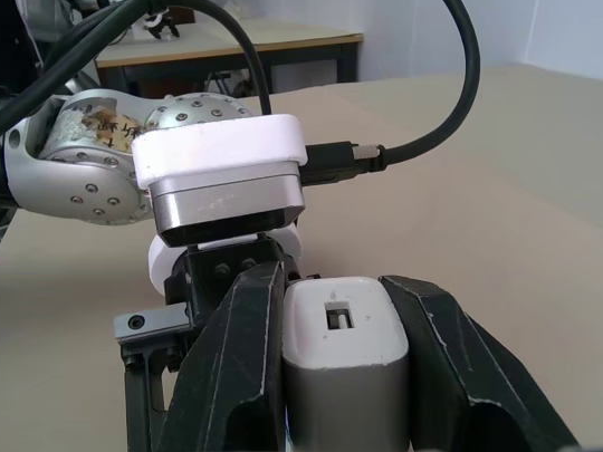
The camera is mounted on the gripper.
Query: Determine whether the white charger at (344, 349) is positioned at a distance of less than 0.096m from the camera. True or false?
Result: true
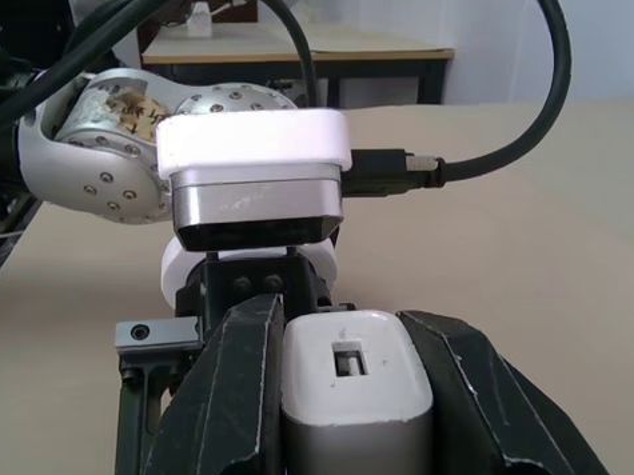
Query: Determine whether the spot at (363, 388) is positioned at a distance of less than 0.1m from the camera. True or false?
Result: true
